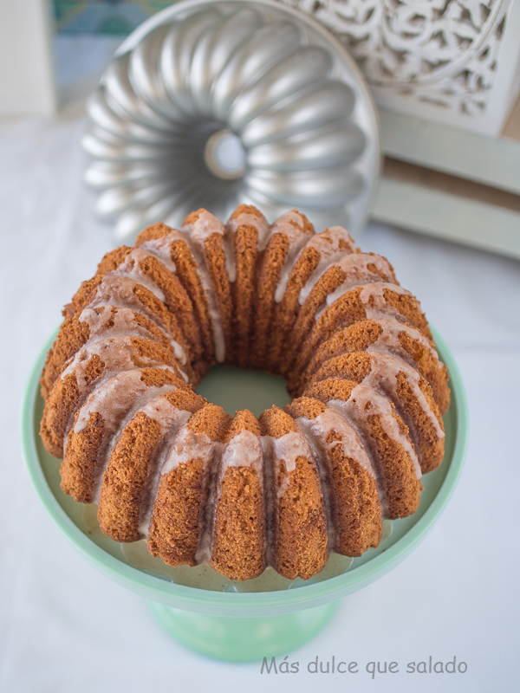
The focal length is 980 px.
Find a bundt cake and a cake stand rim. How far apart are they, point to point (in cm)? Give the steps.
Bundt cake: pixel (245, 455), depth: about 53.3 cm
Cake stand rim: pixel (243, 599), depth: about 54.5 cm
Difference in the image plane: about 8.2 cm
Depth difference = 54.5 - 53.3 = 1.2 cm
Straight-line distance = sqrt(difference in the image plane^2 + depth difference^2) = sqrt(8.2^2 + 1.2^2) = 8.3 cm
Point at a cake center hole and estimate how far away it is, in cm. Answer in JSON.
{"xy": [243, 390], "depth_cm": 67.1}
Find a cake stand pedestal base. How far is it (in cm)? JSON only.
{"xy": [243, 632], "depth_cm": 66.5}
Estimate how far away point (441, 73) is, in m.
0.842
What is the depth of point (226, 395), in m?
0.663
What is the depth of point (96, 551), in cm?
56.7
